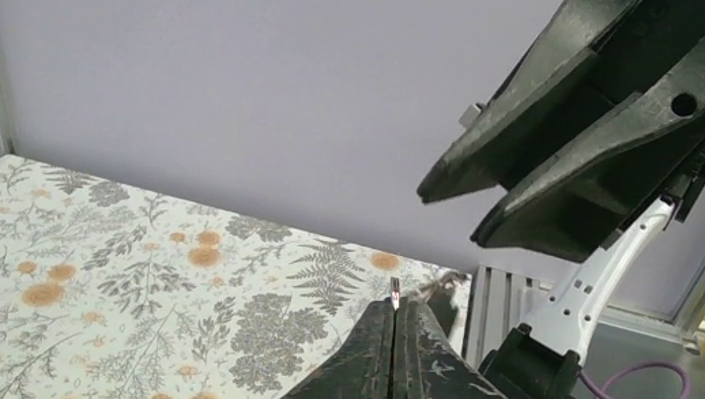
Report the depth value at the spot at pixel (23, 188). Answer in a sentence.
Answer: In camera coordinates, the spot at pixel (23, 188) has a depth of 83.8 cm.
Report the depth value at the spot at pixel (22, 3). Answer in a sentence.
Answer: In camera coordinates, the spot at pixel (22, 3) has a depth of 81.1 cm.
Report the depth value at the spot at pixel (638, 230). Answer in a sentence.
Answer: In camera coordinates, the spot at pixel (638, 230) has a depth of 50.6 cm.
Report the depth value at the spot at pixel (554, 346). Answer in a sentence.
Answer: In camera coordinates, the spot at pixel (554, 346) has a depth of 47.6 cm.
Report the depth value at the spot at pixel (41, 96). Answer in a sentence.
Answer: In camera coordinates, the spot at pixel (41, 96) has a depth of 87.3 cm.
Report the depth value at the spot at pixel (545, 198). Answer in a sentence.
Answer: In camera coordinates, the spot at pixel (545, 198) has a depth of 16.3 cm.
